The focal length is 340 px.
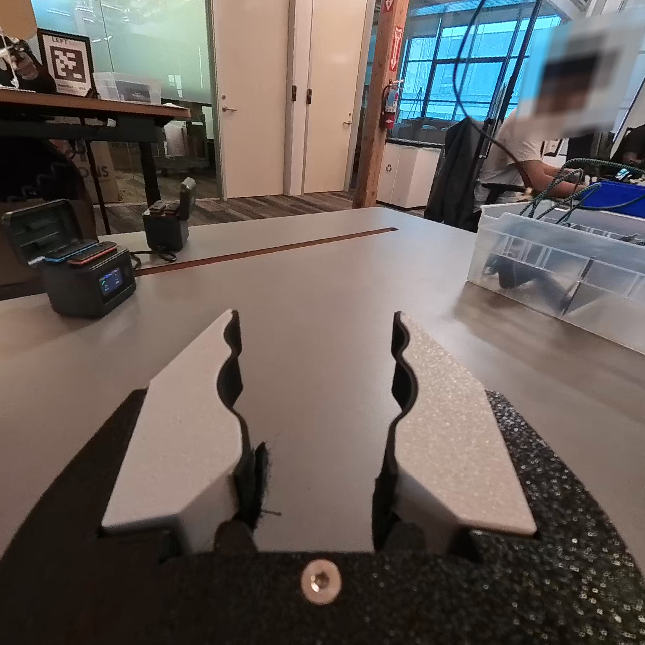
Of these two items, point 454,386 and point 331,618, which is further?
point 454,386

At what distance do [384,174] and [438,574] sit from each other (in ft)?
16.824

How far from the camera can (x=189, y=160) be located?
3.877 meters

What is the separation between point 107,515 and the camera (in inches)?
2.29

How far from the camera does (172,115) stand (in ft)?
4.955

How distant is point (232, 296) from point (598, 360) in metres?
0.391

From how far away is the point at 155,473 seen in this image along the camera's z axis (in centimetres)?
6.6

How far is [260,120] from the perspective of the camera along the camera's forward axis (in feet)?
13.490

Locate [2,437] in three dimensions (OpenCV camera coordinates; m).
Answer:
(-0.192, 0.070, 0.194)

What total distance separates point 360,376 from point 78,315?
0.266m

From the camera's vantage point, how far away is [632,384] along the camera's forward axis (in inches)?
12.38

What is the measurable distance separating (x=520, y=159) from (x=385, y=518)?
6.994ft

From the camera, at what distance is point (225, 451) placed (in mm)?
71

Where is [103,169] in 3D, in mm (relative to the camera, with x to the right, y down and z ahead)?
(-2137, -1461, 3366)

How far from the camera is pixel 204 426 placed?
7.7cm

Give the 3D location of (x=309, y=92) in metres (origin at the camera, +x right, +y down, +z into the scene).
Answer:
(-0.180, -2.767, 4.337)

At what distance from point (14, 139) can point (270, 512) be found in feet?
5.761

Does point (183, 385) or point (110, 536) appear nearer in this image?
point (110, 536)

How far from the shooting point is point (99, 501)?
0.060 metres

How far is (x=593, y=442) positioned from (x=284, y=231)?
54.8 centimetres
